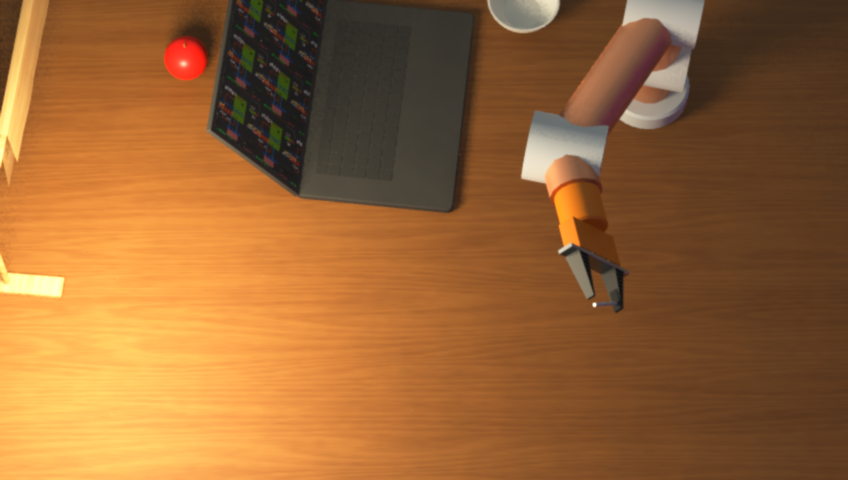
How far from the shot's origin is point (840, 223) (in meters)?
3.220

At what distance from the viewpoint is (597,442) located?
10.057ft

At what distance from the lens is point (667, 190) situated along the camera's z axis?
10.631 ft

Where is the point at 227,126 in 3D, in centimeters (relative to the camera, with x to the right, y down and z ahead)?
(-27.5, -15.9, 309.8)

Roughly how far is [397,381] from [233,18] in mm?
568

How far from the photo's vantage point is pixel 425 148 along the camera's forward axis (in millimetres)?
3252

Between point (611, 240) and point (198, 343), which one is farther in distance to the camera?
point (198, 343)

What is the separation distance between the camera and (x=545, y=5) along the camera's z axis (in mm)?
3366

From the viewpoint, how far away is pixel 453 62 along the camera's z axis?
3317 mm

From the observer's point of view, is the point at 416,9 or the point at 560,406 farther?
the point at 416,9

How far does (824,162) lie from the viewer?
3.264m

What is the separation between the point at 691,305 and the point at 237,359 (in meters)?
0.651

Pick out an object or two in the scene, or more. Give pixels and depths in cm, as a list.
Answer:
- laptop (345, 98): 328.6 cm

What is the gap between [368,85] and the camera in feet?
10.814

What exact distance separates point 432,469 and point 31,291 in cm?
62.7

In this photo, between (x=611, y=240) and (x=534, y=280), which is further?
(x=534, y=280)

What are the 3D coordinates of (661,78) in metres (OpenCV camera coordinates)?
(0.341, -0.232, 3.176)

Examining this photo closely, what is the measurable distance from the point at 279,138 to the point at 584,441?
621 millimetres
